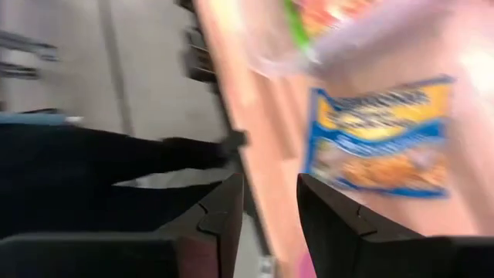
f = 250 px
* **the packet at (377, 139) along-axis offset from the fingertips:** 13.6 centimetres
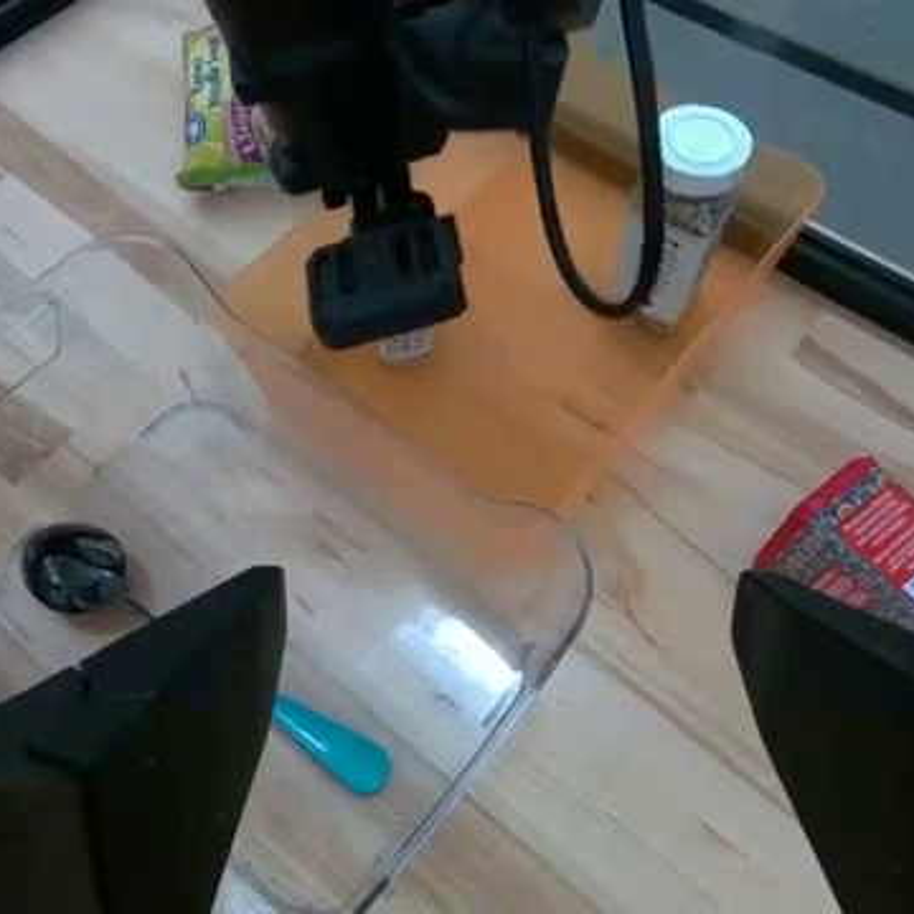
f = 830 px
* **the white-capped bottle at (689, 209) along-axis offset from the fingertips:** 28.9 centimetres
